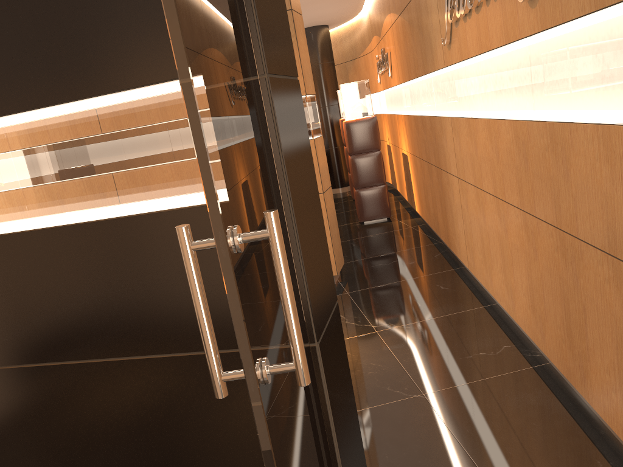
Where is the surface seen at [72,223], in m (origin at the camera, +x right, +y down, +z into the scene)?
(-0.84, -0.04, 1.89)

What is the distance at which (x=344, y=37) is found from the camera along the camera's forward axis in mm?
11134

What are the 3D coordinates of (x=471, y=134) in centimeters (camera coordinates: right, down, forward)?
(117, -72, 394)

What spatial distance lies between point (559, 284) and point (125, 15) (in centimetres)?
230

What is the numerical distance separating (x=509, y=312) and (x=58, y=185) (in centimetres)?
299

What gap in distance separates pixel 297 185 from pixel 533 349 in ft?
7.69

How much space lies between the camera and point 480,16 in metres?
3.27

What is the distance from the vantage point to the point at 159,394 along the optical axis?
1.98 m

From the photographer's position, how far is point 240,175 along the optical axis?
104cm

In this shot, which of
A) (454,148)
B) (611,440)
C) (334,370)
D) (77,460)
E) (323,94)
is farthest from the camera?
(323,94)

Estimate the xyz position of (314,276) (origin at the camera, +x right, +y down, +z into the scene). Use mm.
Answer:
(9, 148, 1857)

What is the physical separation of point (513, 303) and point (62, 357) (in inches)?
109

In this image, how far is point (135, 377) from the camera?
6.52ft

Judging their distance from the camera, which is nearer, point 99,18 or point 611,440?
point 99,18

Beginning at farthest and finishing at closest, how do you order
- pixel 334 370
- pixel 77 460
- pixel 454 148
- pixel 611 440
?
pixel 454 148, pixel 611 440, pixel 77 460, pixel 334 370

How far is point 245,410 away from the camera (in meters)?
1.92

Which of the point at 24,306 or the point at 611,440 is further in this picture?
the point at 611,440

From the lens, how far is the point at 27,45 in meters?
1.75

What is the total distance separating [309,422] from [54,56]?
1.39 m

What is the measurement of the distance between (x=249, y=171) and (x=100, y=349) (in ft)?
3.92

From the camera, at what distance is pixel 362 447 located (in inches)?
90.4

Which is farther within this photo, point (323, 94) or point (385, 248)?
point (323, 94)

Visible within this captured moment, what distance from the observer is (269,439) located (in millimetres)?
910
